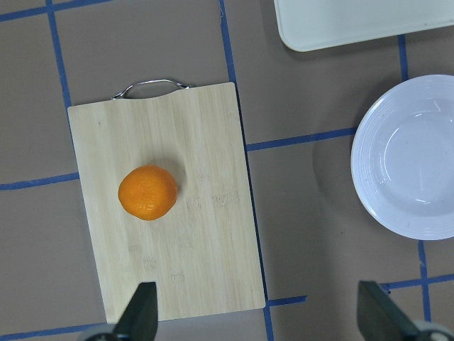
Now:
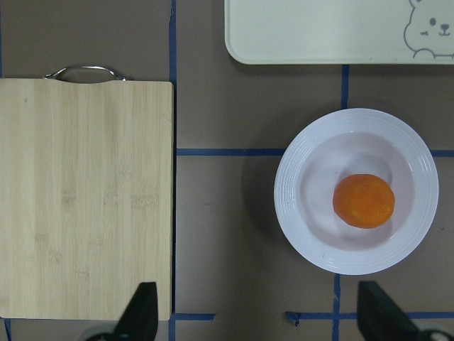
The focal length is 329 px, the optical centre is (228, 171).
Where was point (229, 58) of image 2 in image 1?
[284, 49]
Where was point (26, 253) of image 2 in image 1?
[123, 264]
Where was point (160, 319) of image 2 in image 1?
[257, 307]
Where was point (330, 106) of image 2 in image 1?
[392, 79]
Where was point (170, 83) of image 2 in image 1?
[232, 83]
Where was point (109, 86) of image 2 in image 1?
[175, 96]
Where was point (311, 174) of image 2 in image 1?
[382, 148]
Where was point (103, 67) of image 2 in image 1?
[165, 79]
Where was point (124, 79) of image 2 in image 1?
[188, 87]
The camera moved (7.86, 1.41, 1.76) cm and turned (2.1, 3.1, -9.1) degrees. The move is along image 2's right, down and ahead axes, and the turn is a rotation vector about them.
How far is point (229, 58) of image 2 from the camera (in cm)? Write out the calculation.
Same point in image 1: (284, 49)
Lens distortion: small
Without the rotation = (284, 49) rotated by (-2.1, -3.1, 9.1) degrees = (283, 72)
Shift in x = 283 − 229 = 54 px
Pixels from centre = 283 − 228 = 55 px
Depth = (focal length × move right − pixels from centre × move ahead) ÷ shift = (329 × 7.86 − 55 × 1.76) ÷ 54 = (2585.94 − 96.8) ÷ 54 = 2489.14 ÷ 54 = 46.1 cm
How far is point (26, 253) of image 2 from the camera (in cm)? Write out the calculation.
Same point in image 1: (123, 264)
Lens distortion: small
Without the rotation = (123, 264) rotated by (-2.1, -3.1, 9.1) degrees = (87, 259)
Shift in x = 87 − 26 = 61 px
Pixels from centre = 87 − 228 = -141 px
Depth = (focal length × move right − pixels from centre × move ahead) ÷ shift = (329 × 7.86 − (-141) × 1.76) ÷ 61 = (2585.94 − (-248.16)) ÷ 61 = 2834.1 ÷ 61 = 46.5 cm
